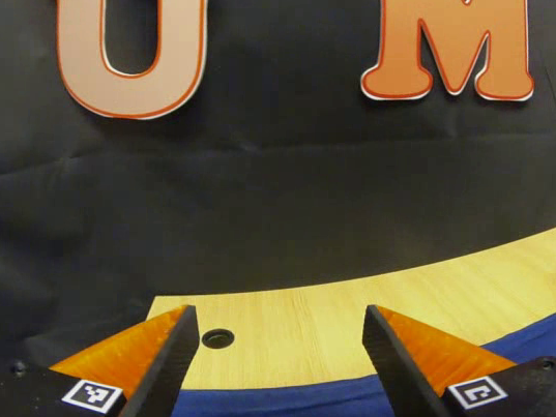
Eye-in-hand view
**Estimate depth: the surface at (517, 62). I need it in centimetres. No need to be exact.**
44 centimetres

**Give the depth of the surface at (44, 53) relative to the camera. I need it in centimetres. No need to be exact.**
38 centimetres

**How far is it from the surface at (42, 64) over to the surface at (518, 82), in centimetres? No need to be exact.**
85 centimetres

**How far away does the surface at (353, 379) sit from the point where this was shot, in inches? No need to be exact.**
16 inches

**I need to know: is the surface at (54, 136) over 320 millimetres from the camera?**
yes

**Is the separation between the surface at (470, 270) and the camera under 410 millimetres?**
no

